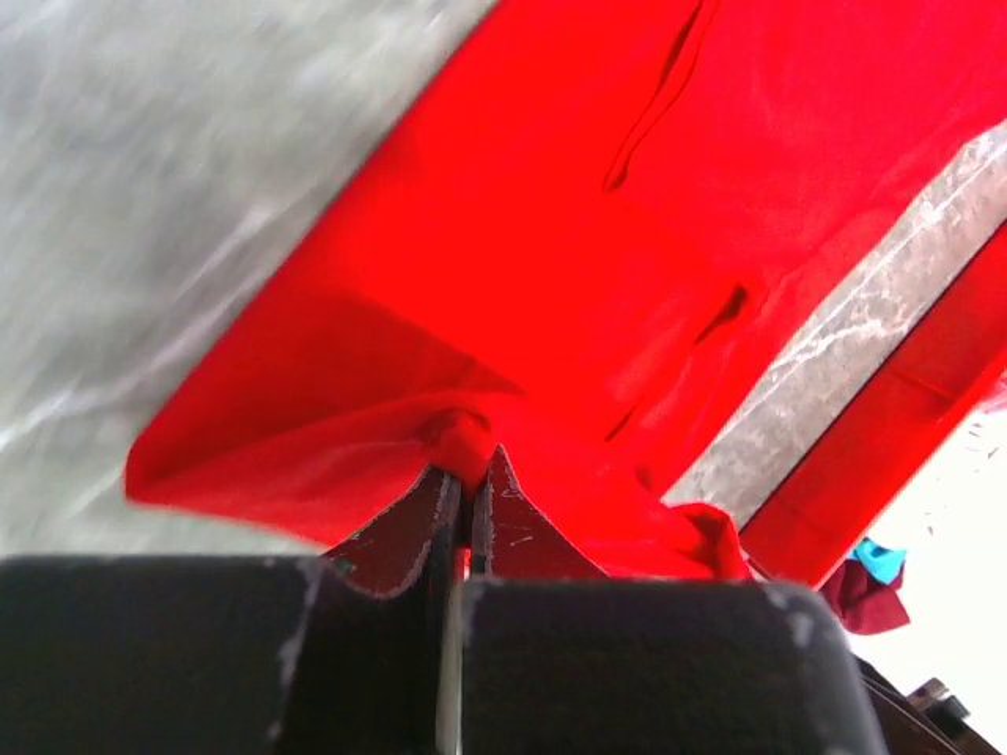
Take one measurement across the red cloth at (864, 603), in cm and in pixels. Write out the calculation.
Physical size: about 7.8 cm
Edges: (860, 562), (867, 634)
Size in pixels = sqrt((867 - 860)^2 + (634 - 562)^2) = 72 px
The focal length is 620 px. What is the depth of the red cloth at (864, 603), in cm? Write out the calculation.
Distance from the camera = focal length * physical size / size in pixels = 620 * 7.8 / 72 = 67.2 cm
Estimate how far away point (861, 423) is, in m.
0.522
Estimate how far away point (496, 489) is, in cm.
10.8
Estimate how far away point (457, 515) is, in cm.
9.7
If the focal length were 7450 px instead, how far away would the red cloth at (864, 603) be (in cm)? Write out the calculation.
Distance from the camera = focal length * physical size / size in pixels = 7450 * 7.8 / 72 = 807.1 cm
